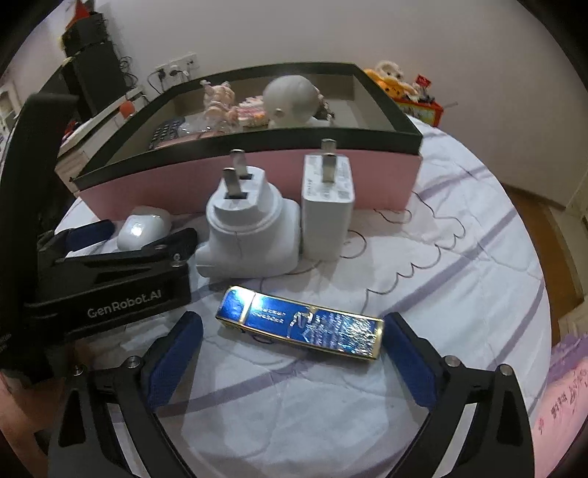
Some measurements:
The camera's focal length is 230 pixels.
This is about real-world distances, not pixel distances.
As the crow flies, point x=392, y=85 to point x=300, y=241 is 86 centimeters.
Given point x=392, y=85 and point x=300, y=241, the farther one from the lens is point x=392, y=85.
Point x=387, y=220 lies at a distance from point x=235, y=430 of about 15 centimeters.
The Euclidean distance from point x=240, y=256 to point x=394, y=281 measures 9 centimeters.
